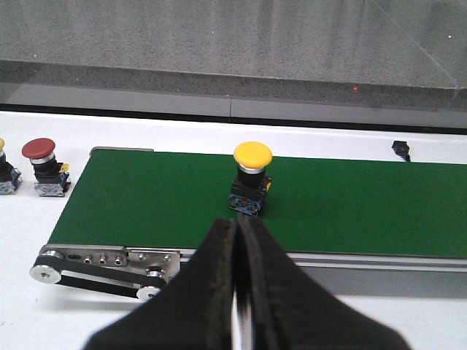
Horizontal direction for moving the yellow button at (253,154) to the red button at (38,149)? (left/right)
Left
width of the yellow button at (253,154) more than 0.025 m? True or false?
True
